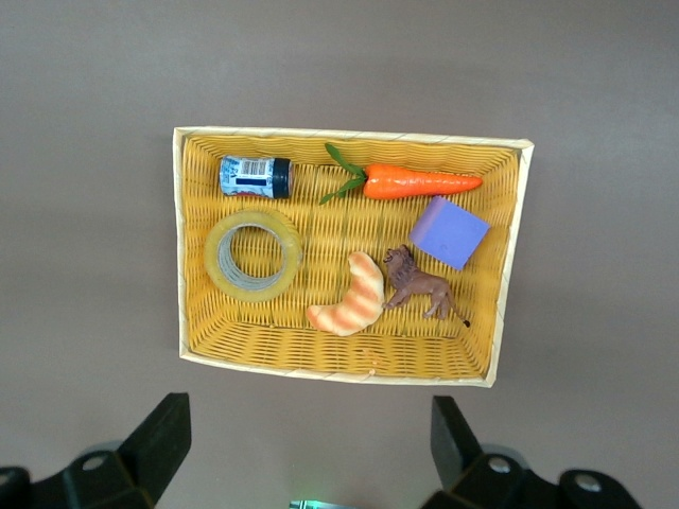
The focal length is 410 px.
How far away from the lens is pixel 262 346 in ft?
1.738

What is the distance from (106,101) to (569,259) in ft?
2.010

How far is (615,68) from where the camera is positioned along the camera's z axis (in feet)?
1.558

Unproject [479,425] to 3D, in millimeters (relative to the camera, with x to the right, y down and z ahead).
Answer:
(194, 241, 579)

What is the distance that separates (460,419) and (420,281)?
0.381 meters

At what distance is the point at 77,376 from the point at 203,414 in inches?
7.29

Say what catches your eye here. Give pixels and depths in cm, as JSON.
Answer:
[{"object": "yellow basket", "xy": [351, 135], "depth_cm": 43.7}]

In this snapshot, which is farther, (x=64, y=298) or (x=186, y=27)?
(x=64, y=298)

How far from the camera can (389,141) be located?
0.440 m

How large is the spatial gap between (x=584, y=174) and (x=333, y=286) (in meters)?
0.342

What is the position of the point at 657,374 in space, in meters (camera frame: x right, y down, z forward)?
(0.429, 0.162, 0.554)

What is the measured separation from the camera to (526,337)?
548mm

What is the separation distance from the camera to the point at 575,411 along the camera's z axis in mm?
570

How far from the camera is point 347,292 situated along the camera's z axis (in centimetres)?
52.0

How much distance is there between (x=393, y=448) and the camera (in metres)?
0.593

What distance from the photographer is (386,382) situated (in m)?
0.498

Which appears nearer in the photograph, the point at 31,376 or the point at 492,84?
the point at 492,84
